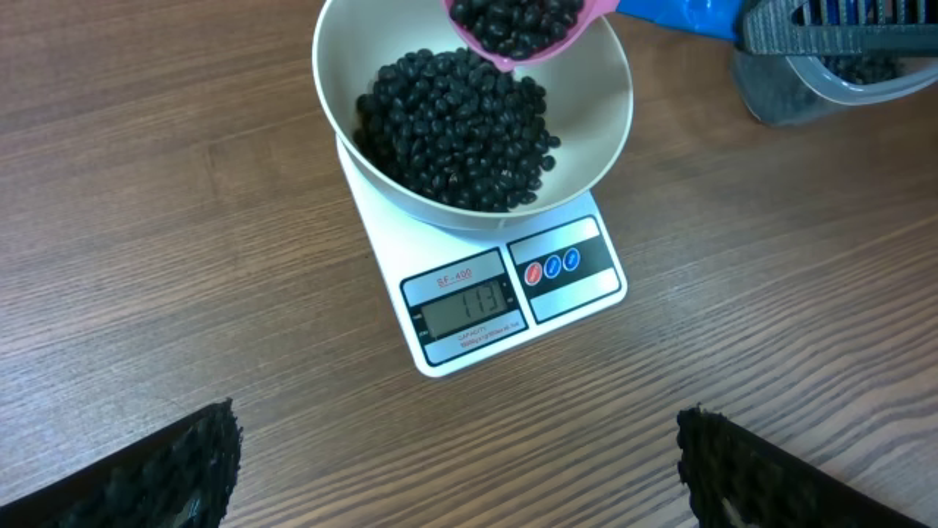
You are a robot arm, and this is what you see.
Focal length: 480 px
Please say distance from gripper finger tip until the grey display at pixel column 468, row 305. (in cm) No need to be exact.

20

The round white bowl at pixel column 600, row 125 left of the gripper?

No

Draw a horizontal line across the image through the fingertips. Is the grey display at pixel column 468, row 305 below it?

No

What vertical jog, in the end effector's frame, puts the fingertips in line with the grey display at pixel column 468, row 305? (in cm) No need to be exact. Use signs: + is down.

8

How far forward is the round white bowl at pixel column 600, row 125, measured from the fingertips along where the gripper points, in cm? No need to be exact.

21

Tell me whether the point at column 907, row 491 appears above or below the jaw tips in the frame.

Below

